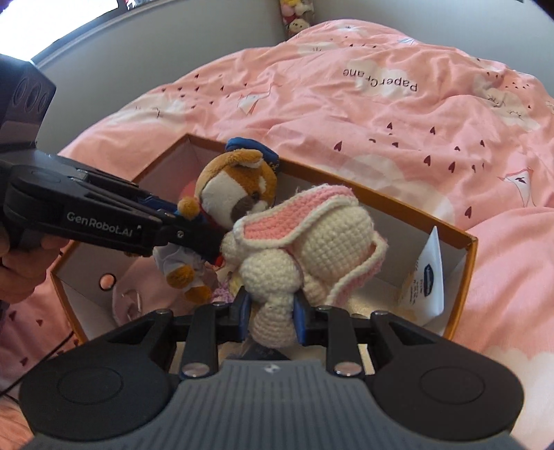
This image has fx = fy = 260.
Can you tell how far the bear at (239, 187) is from the camera?
=> about 6.9 inches
the white tube at (428, 277) vs the cream crocheted bunny at (312, 239), which is further away
=> the white tube
Distance of the point at (284, 230) from the lens?
=> about 4.8 inches
The point at (149, 146) is how far from the camera?
=> about 15.7 inches
